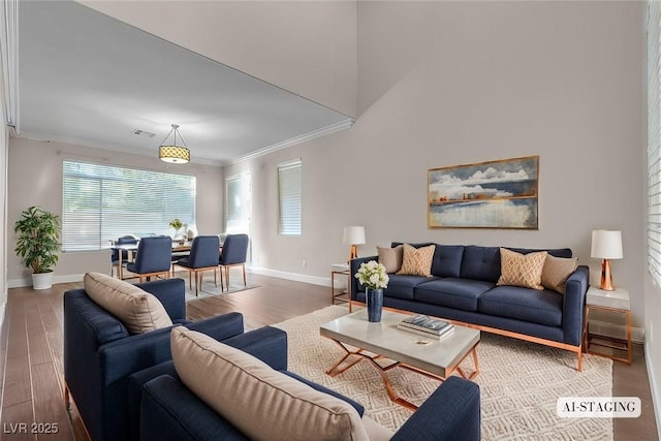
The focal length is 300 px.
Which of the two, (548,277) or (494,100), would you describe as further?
(494,100)

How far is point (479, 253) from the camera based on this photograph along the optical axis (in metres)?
3.43

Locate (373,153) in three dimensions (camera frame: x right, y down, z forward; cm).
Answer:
(66, -103, 467)

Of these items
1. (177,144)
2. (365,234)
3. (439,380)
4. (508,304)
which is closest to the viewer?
(439,380)

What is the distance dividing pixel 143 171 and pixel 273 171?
9.62 feet

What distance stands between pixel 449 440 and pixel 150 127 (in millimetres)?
5860

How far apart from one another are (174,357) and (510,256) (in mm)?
3154

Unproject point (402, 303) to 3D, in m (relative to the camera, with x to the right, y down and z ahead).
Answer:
(0.78, 0.90, 3.31)

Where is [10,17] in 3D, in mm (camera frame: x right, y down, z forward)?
(-2584, -1645, 2453)

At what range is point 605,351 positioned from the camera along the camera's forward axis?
8.78 ft

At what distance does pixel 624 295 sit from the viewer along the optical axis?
2531mm

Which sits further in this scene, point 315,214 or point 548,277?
point 315,214

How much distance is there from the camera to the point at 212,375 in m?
0.79

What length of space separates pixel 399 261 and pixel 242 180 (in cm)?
494

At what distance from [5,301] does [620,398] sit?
6628 millimetres

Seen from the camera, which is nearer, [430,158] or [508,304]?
[508,304]

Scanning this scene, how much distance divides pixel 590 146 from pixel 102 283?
13.7 ft

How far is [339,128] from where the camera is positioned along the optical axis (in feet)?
16.8

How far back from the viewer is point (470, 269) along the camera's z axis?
11.3 ft

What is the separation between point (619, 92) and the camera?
112 inches

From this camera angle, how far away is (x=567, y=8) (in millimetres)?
3086

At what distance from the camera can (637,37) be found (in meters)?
2.76

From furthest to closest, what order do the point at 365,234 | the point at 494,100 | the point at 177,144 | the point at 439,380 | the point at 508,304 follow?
the point at 177,144, the point at 365,234, the point at 494,100, the point at 508,304, the point at 439,380
